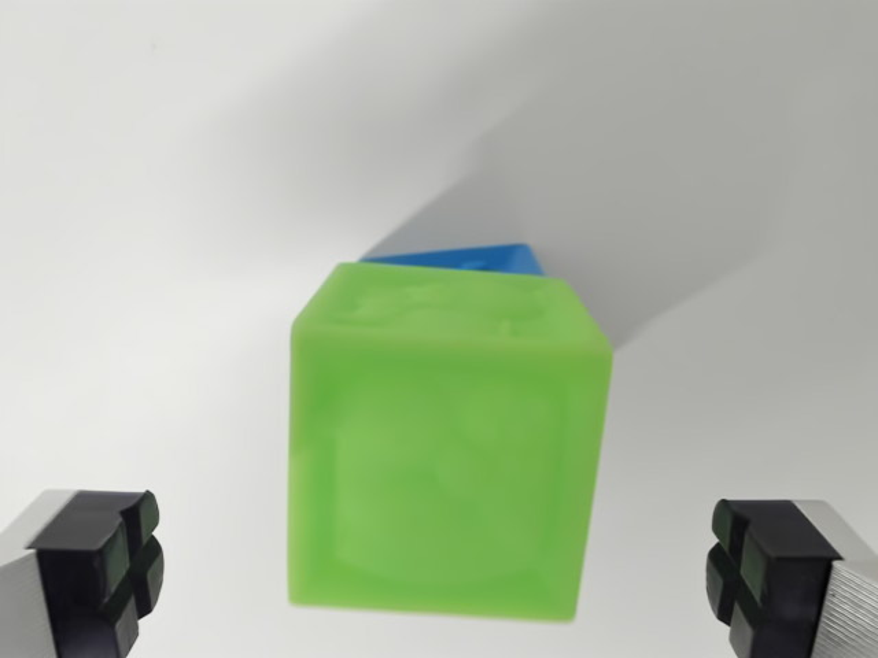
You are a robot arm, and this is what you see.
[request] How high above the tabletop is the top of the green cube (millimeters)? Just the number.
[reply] 101
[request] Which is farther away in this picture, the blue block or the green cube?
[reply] blue block
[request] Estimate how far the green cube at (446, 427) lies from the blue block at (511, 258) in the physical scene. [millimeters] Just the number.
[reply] 89
